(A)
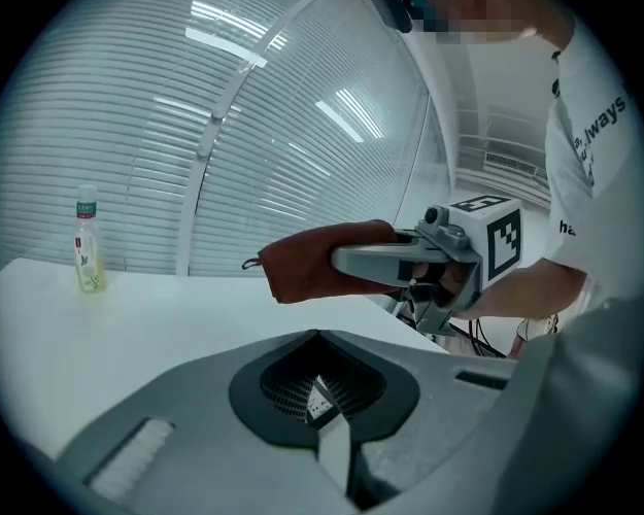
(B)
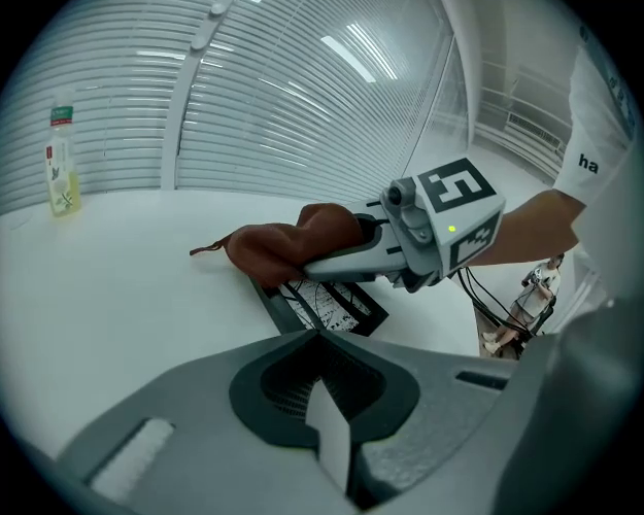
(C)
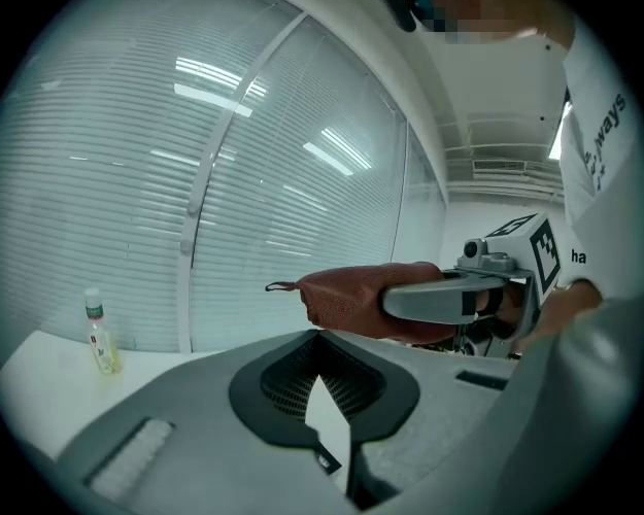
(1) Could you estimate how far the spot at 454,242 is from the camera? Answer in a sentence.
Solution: In this image, the depth of the spot at 454,242 is roughly 2.377 meters.
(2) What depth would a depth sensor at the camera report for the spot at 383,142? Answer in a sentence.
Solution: From the lens, the spot at 383,142 is about 0.788 meters away.
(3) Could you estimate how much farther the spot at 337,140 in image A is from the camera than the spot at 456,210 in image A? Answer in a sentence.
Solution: Compared with the spot at 456,210 in image A, the spot at 337,140 in image A is farther from the lens by 0.380 meters.
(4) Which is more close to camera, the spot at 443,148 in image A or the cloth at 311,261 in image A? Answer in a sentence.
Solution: In the comparison between the spot at 443,148 in image A and the cloth at 311,261 in image A, the closer to the camera is the cloth at 311,261 in image A.
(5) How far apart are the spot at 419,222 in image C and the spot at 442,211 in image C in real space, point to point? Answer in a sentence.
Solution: distance from the spot at 419,222 in image C to the spot at 442,211 in image C is roughly 1.387 meters
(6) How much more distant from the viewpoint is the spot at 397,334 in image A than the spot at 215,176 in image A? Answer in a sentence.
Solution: The depth of the spot at 397,334 in image A minus the depth of the spot at 215,176 in image A comes out to 0.125 meters.
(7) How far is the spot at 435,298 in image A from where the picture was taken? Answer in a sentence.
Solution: The camera sees the spot at 435,298 in image A at a depth of 0.128 meters.
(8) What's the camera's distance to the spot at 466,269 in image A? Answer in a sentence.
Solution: The spot at 466,269 in image A appears at a camera distance of 0.103 meters.
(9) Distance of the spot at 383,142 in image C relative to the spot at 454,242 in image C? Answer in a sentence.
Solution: Between the spot at 454,242 in image C and the spot at 383,142 in image C, the distance is 2.668 meters.
